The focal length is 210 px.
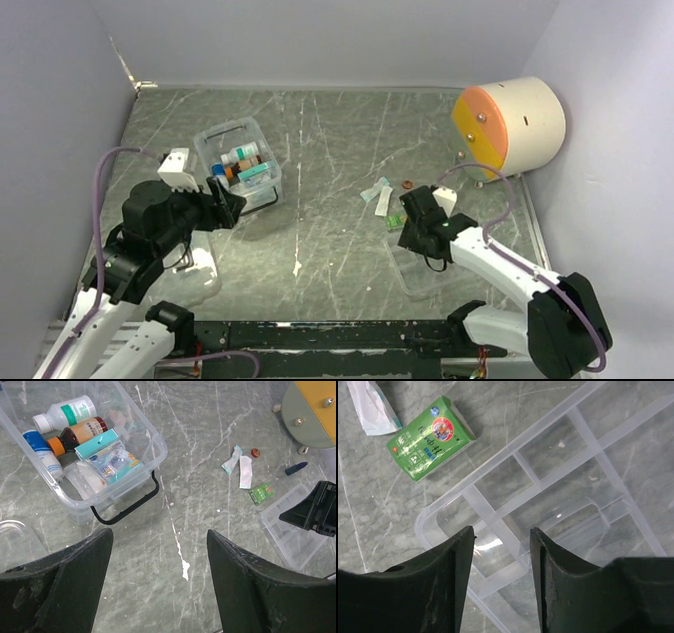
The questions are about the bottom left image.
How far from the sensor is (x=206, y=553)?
0.417 meters

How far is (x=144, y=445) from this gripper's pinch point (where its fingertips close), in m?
0.233

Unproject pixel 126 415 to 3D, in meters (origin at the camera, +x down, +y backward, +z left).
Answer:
(-0.150, -0.331, 0.067)

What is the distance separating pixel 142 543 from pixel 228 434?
0.369 meters

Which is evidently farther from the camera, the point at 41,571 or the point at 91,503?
the point at 91,503

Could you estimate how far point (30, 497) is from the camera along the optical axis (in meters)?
0.329

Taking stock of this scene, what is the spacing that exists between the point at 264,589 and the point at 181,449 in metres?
0.434

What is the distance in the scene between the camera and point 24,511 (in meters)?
0.320

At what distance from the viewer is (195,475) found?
0.462 meters

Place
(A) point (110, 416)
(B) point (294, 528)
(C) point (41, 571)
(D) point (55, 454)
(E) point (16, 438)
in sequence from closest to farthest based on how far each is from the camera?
1. (C) point (41, 571)
2. (E) point (16, 438)
3. (D) point (55, 454)
4. (A) point (110, 416)
5. (B) point (294, 528)

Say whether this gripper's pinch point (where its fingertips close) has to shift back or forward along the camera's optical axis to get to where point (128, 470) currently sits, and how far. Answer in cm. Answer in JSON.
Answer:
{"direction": "forward", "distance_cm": 19.6}

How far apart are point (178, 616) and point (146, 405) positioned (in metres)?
0.446

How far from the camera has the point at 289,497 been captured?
0.558 metres

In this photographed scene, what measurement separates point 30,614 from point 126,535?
0.307 meters

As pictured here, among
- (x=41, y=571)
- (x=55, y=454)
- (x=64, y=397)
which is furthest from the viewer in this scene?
(x=64, y=397)

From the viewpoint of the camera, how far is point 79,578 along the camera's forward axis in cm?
9.5

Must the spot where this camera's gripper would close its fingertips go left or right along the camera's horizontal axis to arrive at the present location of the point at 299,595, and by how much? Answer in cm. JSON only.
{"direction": "right", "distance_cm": 2.9}

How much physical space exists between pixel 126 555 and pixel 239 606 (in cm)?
29.8

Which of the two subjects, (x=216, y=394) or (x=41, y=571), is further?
(x=216, y=394)

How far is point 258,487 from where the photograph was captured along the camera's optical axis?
49.8cm

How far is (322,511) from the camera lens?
0.391m

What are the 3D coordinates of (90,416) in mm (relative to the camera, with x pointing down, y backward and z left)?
(-165, -365, 139)

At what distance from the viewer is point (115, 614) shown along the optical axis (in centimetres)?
32.8

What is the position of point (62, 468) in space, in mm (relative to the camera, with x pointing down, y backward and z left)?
(-70, -359, 184)

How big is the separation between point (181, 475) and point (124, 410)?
17.7 centimetres

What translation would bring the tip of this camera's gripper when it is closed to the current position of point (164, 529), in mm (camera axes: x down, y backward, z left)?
(22, -249, 7)

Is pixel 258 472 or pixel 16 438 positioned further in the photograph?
pixel 258 472
